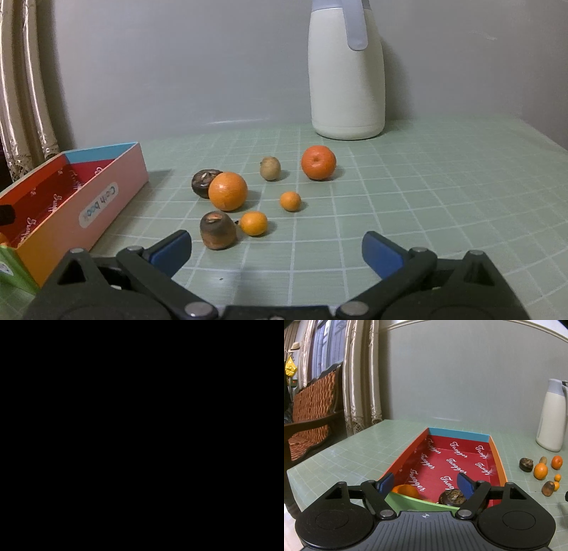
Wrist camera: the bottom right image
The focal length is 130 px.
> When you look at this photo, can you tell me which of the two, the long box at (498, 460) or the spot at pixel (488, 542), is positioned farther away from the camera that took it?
That's the long box at (498, 460).
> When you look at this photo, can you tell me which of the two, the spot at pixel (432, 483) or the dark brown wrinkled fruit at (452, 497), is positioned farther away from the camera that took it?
That's the spot at pixel (432, 483).
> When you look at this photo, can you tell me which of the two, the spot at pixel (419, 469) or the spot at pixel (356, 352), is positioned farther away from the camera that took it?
That's the spot at pixel (356, 352).
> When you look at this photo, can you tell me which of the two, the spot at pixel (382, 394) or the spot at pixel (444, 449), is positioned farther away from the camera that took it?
That's the spot at pixel (382, 394).
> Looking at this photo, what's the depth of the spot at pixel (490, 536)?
Roughly 0.040 meters from the viewpoint.
